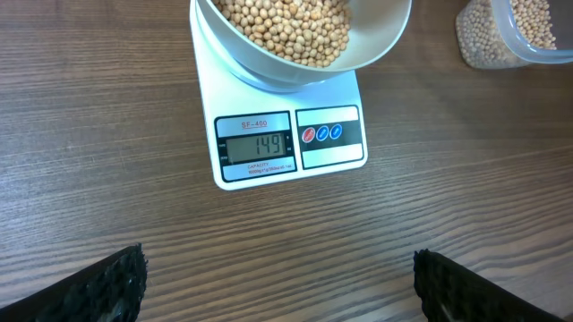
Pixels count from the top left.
1. How much do the fingers need to go left or right to get in line with the bowl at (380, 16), in cm? Answer in JSON. Count right as positive.
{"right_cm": 8}
2. How far apart are the jaw tips and the scale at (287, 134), in cm? Answer in JSON.
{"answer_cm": 18}
3. Tell me how much farther the gripper must advance to line up with the bowl. In cm, please. Answer in JSON.
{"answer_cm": 20}
